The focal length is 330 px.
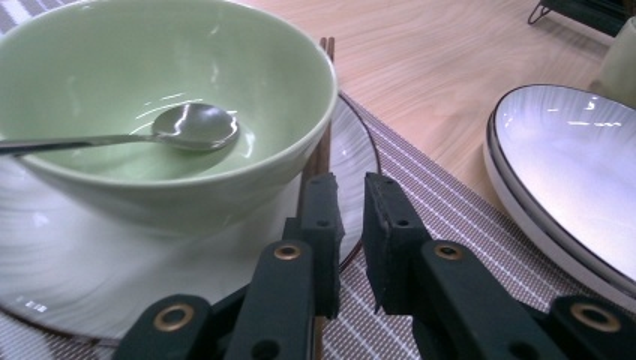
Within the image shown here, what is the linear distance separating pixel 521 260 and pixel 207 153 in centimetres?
18.8

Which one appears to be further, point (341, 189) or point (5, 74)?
point (341, 189)

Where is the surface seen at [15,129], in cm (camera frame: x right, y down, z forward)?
(-9.7, -1.6, 10.3)

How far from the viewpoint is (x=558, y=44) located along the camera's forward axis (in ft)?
1.373

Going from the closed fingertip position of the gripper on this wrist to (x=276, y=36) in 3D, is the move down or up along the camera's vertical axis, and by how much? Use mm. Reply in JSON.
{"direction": "up", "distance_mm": 79}

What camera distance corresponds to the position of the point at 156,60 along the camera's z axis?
0.164m

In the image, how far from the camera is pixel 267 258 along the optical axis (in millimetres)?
70

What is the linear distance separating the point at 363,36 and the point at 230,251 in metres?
0.264

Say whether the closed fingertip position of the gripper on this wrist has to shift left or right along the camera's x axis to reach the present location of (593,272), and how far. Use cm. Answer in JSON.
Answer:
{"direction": "right", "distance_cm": 11.9}

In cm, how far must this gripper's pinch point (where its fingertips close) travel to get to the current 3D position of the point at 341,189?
6.4

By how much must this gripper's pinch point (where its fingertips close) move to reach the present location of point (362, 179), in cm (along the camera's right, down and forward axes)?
(1.3, -0.8, 5.8)

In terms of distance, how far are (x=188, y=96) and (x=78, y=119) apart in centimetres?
5.9

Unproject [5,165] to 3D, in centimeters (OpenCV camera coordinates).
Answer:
(-13.7, -0.6, 14.1)

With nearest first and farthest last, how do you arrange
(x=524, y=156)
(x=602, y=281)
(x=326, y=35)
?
(x=602, y=281), (x=524, y=156), (x=326, y=35)

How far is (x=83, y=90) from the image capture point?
0.139 metres

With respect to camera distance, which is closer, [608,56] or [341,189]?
[341,189]

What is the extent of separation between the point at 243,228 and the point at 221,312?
0.101m

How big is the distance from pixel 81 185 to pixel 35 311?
0.051 meters

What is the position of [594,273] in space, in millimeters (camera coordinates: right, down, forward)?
(129, 44, 151)

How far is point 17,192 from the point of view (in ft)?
0.460

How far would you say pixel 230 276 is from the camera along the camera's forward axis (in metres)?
0.146

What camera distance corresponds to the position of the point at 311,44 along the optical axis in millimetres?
151

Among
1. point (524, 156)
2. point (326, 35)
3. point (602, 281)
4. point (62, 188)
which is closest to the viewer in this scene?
point (62, 188)

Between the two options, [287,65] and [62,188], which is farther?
[287,65]

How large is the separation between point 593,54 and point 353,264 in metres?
0.468

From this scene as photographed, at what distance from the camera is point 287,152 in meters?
0.092

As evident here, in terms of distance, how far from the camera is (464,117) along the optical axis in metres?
0.270
